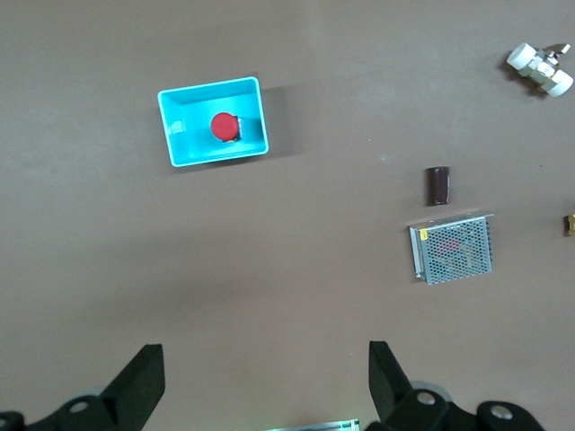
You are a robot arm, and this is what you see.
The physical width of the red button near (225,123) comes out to 4 cm.
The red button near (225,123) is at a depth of 50 cm.
